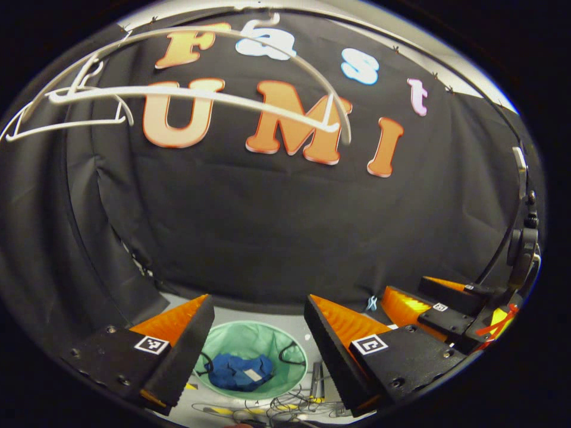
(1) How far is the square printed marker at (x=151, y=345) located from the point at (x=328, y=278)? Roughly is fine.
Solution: 0.28 metres
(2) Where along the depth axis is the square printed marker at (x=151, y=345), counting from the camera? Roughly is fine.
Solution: 0.05 metres
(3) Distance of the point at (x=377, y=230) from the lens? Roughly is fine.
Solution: 0.27 metres
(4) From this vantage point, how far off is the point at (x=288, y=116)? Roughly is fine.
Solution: 0.18 metres
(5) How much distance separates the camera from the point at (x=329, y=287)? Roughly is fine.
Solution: 0.30 metres
